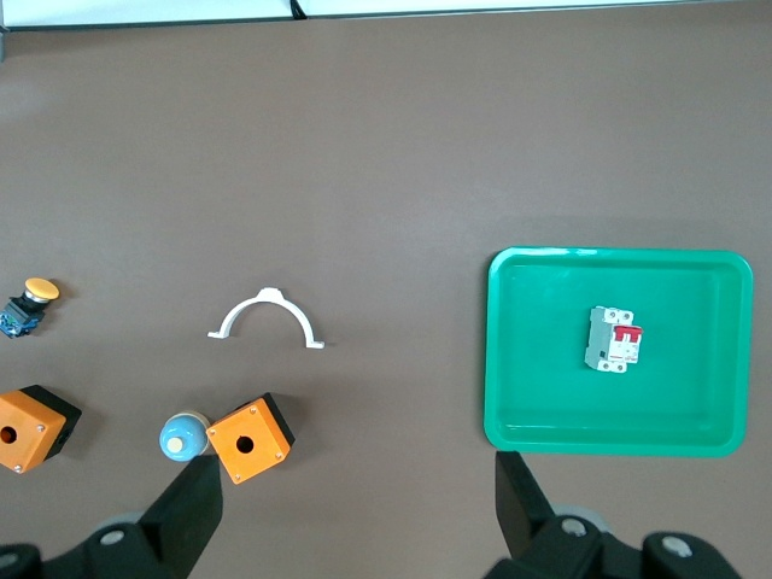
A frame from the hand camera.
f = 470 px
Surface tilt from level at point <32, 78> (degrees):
0
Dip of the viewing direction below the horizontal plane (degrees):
87
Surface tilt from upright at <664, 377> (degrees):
89
